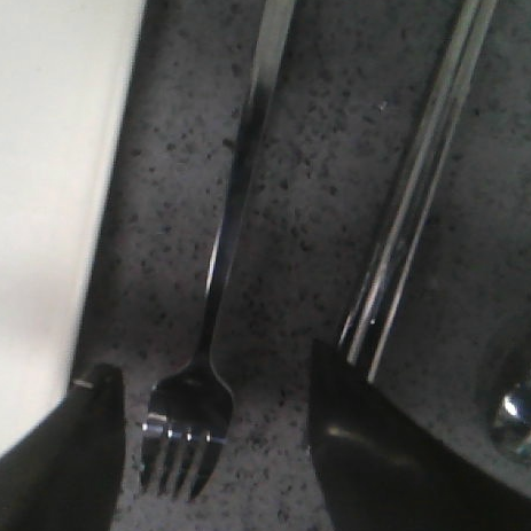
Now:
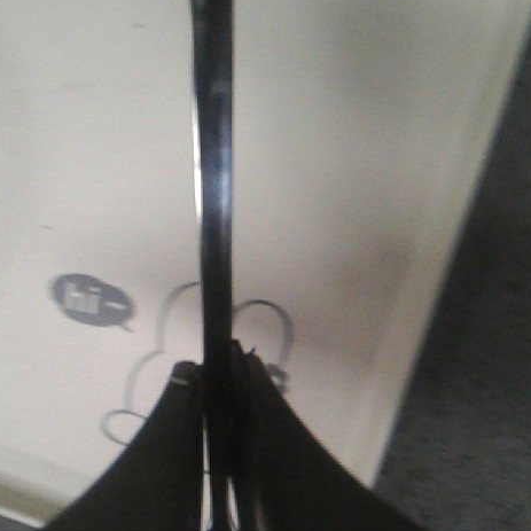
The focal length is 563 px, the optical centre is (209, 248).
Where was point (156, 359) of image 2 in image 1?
out of view
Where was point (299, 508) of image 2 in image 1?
on the gripper
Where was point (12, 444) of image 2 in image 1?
out of view
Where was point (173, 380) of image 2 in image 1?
on the gripper
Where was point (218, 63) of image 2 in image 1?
moved
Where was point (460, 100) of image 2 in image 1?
out of view
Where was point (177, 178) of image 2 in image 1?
out of view
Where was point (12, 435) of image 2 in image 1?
out of view
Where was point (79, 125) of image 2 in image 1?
out of view
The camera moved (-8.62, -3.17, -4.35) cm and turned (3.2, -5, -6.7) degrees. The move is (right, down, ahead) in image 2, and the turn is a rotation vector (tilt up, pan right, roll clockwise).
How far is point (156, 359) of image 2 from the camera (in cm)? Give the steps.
Same point in image 1: out of view, so can't triangulate
Depth by eye ≈ 21.1 cm
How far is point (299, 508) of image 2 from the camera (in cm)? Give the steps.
Same point in image 1: it moves with the camera, so can't triangulate
Depth by eye ≈ 6.5 cm
